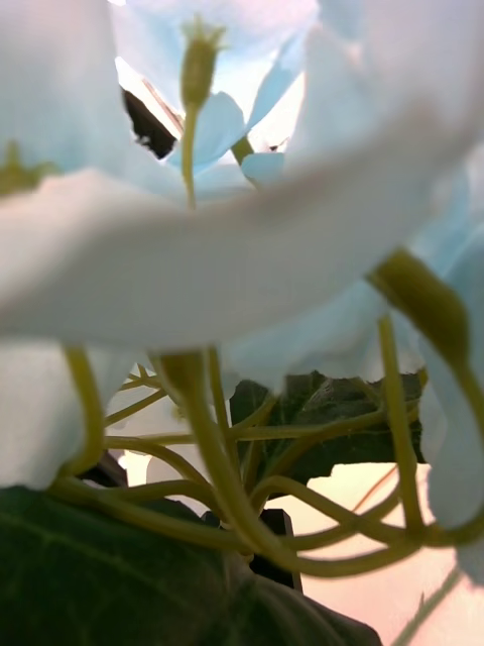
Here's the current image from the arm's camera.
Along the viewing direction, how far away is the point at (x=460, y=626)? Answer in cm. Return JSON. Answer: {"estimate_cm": 31.3}
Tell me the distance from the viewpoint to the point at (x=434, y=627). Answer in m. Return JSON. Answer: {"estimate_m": 0.322}
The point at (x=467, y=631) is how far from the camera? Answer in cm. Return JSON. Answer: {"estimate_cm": 30.8}
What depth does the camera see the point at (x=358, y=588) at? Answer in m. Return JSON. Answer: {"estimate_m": 0.381}
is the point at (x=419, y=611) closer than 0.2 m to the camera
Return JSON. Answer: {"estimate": false}
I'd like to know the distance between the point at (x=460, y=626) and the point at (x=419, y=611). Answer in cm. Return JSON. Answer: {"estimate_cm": 3.2}
